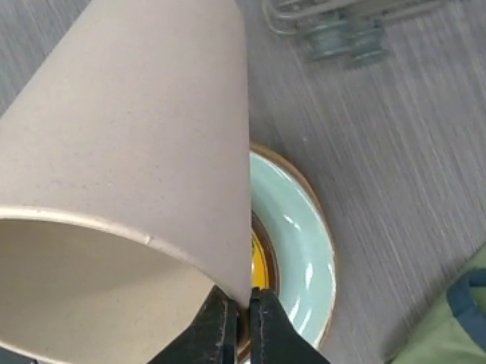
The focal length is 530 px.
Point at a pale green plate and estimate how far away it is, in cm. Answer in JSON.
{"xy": [289, 216], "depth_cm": 34.7}
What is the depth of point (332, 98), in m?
0.365
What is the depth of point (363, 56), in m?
0.351
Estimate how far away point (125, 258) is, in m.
0.184
